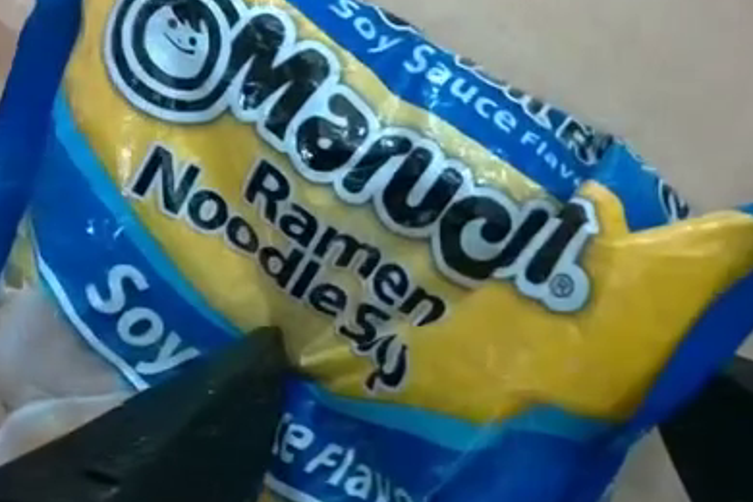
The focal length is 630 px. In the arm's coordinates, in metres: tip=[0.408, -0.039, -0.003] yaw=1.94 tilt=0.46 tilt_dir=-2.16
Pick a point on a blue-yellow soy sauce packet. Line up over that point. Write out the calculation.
Blue-yellow soy sauce packet: pixel (389, 238)
Where the gripper would land: (485, 367)
Error right in the picture ≈ -0.008 m
Error up in the picture ≈ 0.020 m
Picture right, in the arm's axes = (cos(yaw), sin(yaw)) = (cos(1.94), sin(1.94)) = (-0.361, 0.933)
Picture up, in the arm's axes = (-sin(yaw), cos(yaw)) = (-0.933, -0.361)
Move = error right × picture right + error up × picture up = -0.008 × (-0.361, 0.933) + 0.020 × (-0.933, -0.361) = (-0.016, -0.015) m
Goal = tip + move = (0.408, -0.039) + (-0.016, -0.015) = (0.392, -0.054) m
Length of the move = √((-0.016)² + (-0.015)²) = 0.022 m
Lined up already (within 0.02 m)? 0.022 ≥ 0.02, so no
